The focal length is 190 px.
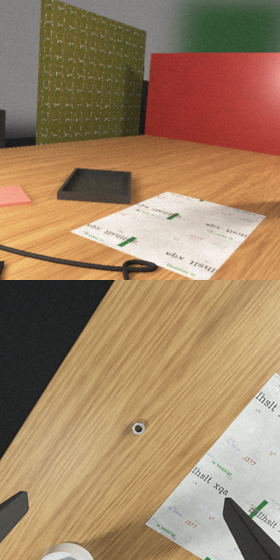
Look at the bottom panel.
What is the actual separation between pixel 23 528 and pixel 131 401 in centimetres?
27.9

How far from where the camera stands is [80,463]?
0.289 metres

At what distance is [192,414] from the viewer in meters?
0.260

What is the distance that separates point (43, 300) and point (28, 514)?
895 millimetres

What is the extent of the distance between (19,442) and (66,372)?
126 mm

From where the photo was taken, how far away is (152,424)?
26.8 centimetres

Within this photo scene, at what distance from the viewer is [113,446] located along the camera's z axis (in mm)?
280

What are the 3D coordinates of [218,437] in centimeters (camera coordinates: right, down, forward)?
(11.4, 2.6, 26.6)

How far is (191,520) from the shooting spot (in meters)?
0.301

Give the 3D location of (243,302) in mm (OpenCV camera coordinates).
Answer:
(128, -143, 224)

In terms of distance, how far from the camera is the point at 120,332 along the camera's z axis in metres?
0.242

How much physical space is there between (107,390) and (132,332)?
0.266 ft

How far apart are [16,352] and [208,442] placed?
992 millimetres

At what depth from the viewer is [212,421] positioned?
0.857 ft

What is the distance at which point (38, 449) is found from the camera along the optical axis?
288 mm

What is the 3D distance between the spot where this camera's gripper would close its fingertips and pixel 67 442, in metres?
0.203

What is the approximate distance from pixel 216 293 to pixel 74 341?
2.604 feet

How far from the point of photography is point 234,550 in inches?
12.23

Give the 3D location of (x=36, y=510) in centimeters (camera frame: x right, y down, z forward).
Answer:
(-16.6, 14.5, 31.4)
